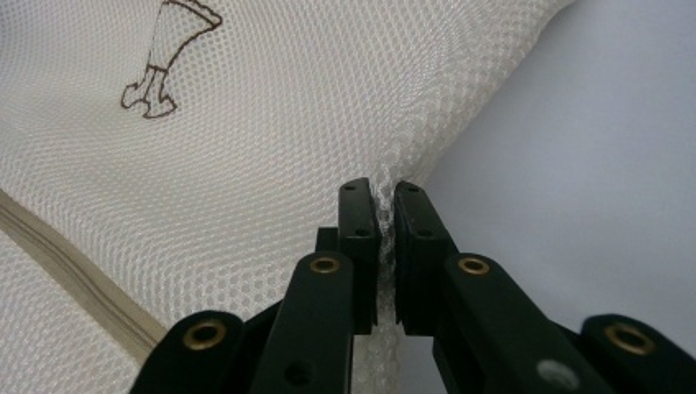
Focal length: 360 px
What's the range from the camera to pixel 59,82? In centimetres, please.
24.3 centimetres

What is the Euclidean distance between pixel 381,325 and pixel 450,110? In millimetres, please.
70 millimetres

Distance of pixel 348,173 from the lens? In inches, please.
5.8 inches

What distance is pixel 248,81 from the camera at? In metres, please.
0.186 metres

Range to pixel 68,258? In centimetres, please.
14.8 centimetres

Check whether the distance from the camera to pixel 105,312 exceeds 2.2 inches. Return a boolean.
True

